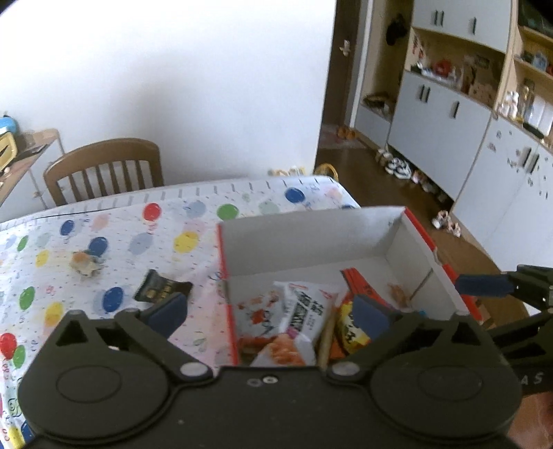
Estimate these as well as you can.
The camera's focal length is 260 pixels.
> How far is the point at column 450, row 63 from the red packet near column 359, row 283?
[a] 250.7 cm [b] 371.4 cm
a
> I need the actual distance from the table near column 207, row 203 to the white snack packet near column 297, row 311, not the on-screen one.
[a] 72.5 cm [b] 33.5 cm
b
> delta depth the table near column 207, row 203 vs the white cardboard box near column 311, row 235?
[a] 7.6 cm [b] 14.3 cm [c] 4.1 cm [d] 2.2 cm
b
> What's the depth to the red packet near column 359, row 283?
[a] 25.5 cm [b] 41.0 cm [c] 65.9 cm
a
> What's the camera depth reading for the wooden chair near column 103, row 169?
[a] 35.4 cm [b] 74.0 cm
b
